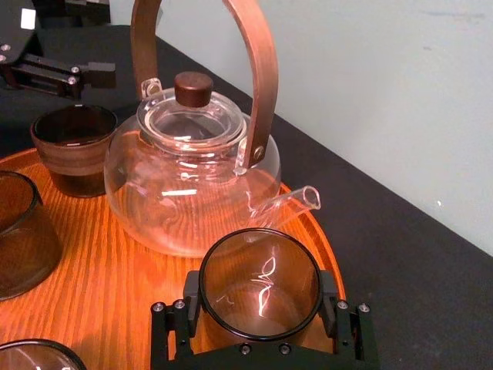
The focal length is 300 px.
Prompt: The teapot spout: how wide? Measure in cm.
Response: That'd be about 1.9 centimetres.

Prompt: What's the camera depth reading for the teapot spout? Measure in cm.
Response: About 20.8 centimetres.

